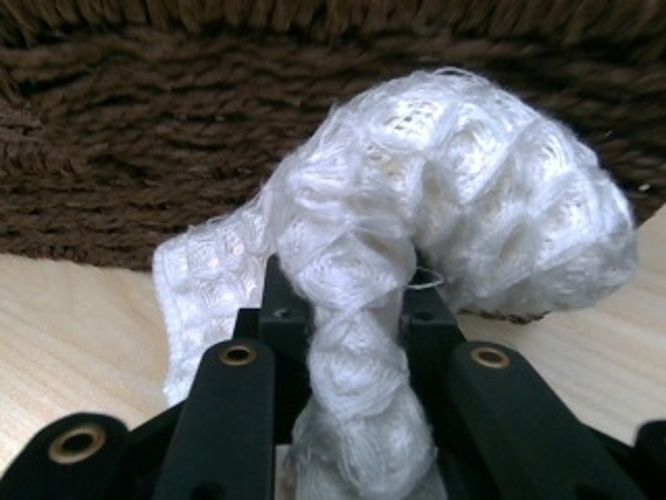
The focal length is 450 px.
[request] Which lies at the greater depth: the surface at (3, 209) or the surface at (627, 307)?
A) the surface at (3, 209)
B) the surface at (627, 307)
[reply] B
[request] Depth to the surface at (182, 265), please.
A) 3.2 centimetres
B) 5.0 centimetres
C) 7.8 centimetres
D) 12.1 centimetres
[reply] D
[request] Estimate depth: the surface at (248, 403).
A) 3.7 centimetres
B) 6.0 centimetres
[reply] B
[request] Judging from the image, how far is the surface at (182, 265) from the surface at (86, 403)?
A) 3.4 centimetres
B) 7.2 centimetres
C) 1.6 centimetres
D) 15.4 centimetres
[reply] B
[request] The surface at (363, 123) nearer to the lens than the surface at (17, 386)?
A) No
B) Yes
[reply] B
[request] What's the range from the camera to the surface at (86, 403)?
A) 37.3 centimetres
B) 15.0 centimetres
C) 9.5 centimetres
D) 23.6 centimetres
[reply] B
